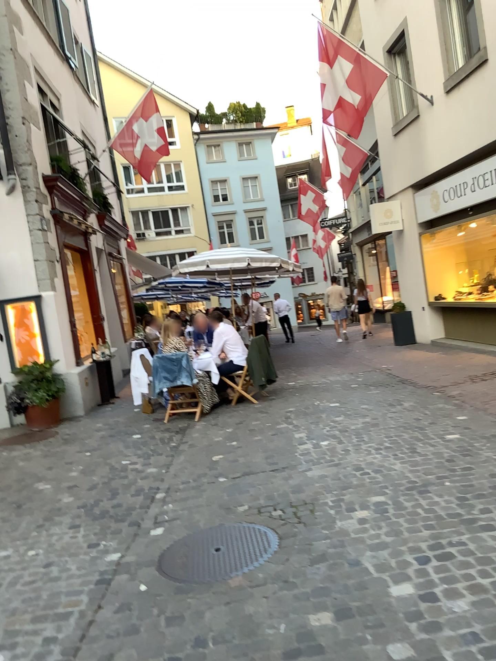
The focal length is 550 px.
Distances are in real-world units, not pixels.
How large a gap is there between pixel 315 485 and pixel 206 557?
1.15 metres

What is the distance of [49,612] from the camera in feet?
9.23

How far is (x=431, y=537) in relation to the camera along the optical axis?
2961mm

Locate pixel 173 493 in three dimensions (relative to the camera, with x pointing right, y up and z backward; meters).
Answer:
(-0.59, -1.35, -4.38)

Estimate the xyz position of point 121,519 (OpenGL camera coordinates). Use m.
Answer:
(-0.90, -1.41, -3.95)

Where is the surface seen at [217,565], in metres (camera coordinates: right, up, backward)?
(-0.16, -1.34, -3.05)

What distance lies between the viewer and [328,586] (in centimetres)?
265

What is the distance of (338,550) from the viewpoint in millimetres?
2990

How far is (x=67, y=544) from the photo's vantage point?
3.59m

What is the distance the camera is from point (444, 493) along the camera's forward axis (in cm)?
352

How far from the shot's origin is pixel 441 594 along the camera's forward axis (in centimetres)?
244

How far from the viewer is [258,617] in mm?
2492

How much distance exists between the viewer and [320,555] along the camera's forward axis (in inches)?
117

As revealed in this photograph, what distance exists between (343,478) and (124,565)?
5.51 feet
